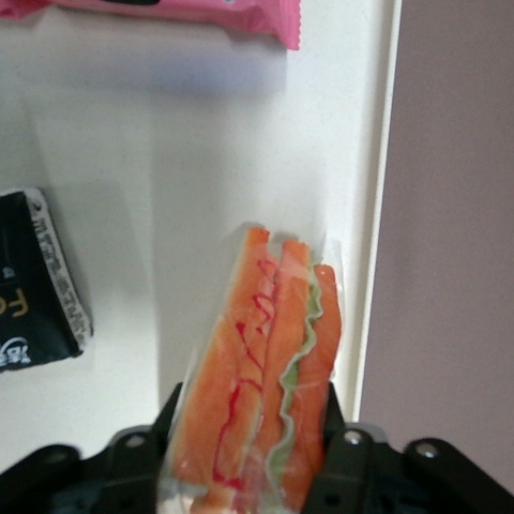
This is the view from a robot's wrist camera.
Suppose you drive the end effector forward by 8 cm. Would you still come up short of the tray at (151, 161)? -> Nope
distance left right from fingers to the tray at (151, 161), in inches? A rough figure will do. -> Roughly 2 in to the left for the tray at (151, 161).
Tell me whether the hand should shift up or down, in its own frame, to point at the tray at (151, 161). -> For pointing at the tray at (151, 161), the required vertical shift in the gripper frame is up.
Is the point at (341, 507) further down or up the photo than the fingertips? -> The point at (341, 507) is further down in the photo.
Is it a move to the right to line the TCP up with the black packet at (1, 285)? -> Nope
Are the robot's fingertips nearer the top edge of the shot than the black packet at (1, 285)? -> Nope.
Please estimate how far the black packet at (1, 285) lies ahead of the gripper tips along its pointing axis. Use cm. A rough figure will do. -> Still 1 cm.
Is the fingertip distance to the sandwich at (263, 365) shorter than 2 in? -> Yep
